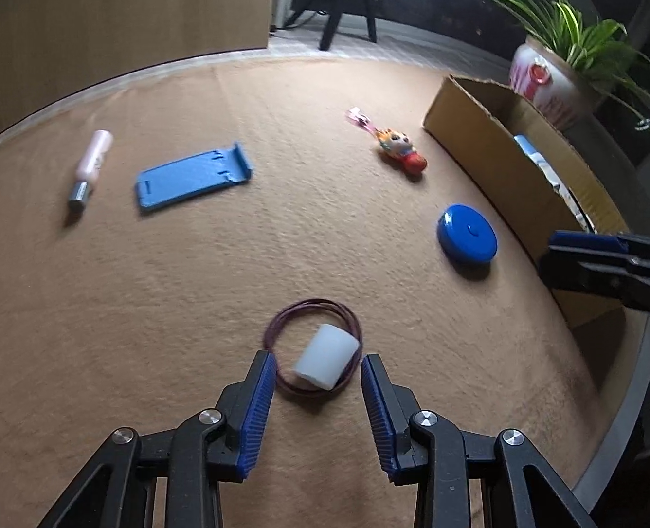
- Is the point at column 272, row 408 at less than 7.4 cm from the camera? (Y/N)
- N
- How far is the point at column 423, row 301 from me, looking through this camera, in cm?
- 17.8 cm
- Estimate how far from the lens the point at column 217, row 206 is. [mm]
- 180 mm
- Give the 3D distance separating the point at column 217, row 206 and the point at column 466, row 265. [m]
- 0.176 m
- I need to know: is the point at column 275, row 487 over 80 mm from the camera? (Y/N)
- Y
